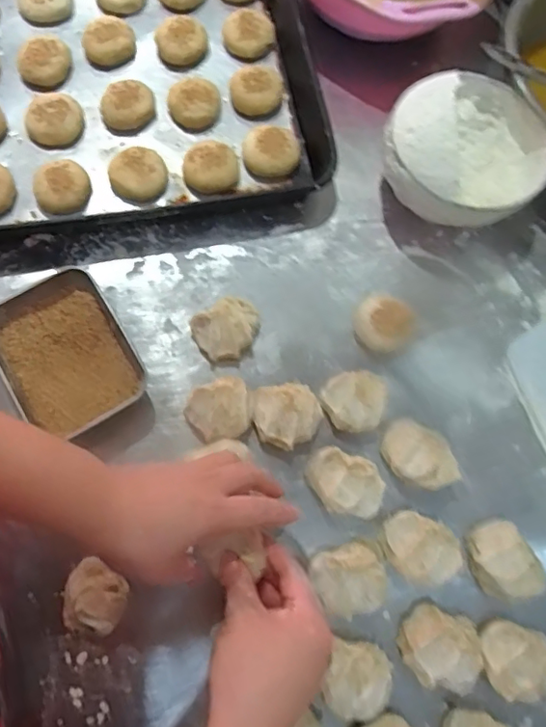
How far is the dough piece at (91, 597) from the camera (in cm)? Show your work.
Opposite edges: (96, 557), (96, 636)
Physical size ≈ 6.1 cm
Size in pixels = 636 − 557 = 79 px
Focal length ≈ 550 px
Depth = focal length × physical size ÷ size in pixels = 550 × 6.1 ÷ 79 = 42.5 cm
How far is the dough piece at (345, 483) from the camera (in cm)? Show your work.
Opposite edges: (308, 483), (385, 483)
Physical size ≈ 6.5 cm
Size in pixels = 385 − 308 = 77 px
Depth = focal length × physical size ÷ size in pixels = 550 × 6.5 ÷ 77 = 46.4 cm
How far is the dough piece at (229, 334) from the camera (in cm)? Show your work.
Opposite edges: (189, 326), (260, 326)
Physical size ≈ 6.4 cm
Size in pixels = 260 − 189 = 71 px
Depth = focal length × physical size ÷ size in pixels = 550 × 6.4 ÷ 71 = 49.6 cm
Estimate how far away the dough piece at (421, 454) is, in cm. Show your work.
Opposite edges: (382, 437), (461, 477)
Physical size ≈ 7.5 cm
Size in pixels = √((461 − 382)² + (477 − 437)²) = 89 px
Depth = focal length × physical size ÷ size in pixels = 550 × 7.5 ÷ 89 = 46.3 cm
